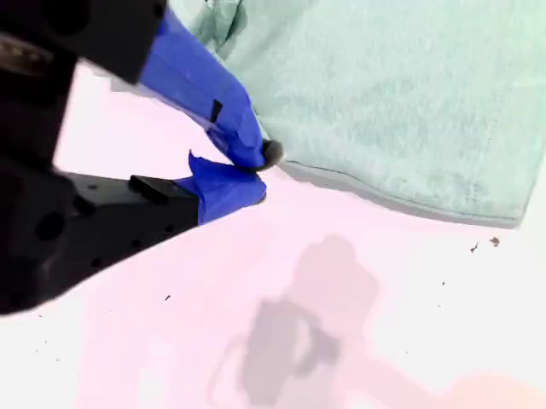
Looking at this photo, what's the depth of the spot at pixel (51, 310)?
242 mm.
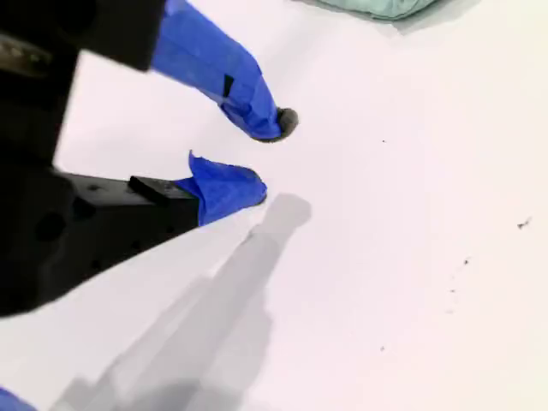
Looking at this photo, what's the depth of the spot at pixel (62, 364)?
155 mm.
